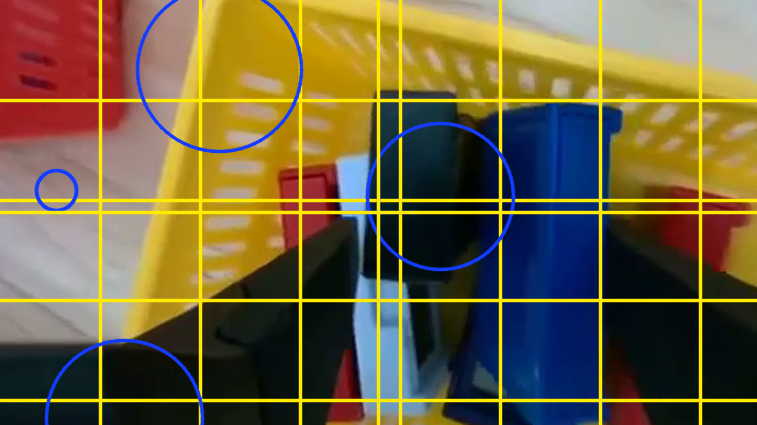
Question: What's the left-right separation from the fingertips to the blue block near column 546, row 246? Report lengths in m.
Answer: 0.010 meters right

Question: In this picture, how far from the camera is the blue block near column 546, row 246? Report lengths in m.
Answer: 0.093 meters

